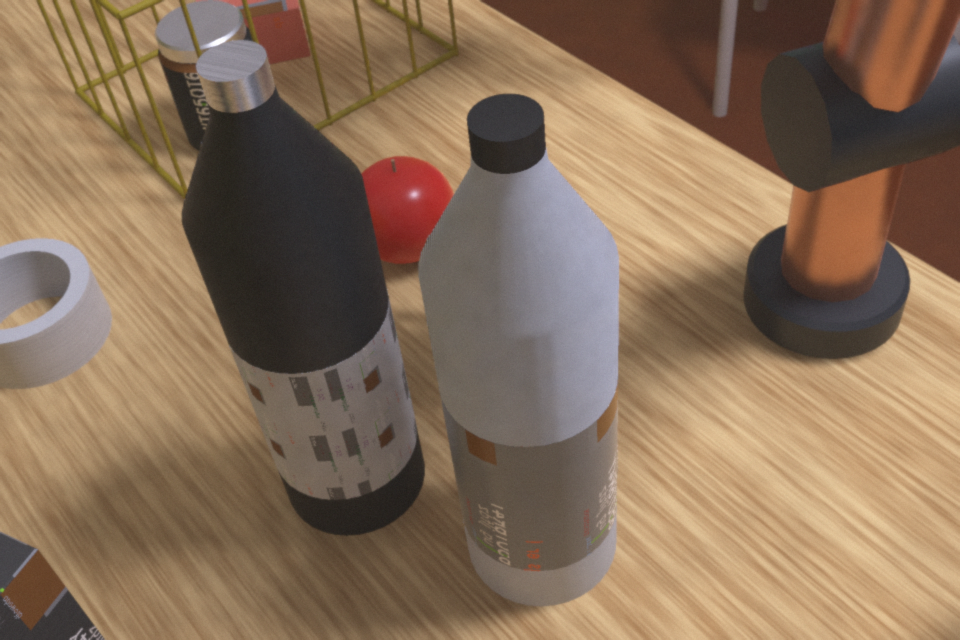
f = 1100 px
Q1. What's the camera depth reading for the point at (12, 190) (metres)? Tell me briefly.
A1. 0.919m from the camera.

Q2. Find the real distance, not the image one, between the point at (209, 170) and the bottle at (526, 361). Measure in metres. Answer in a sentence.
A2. The distance is about 0.165m.

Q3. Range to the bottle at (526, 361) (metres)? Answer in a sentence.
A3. It's 0.464m away.

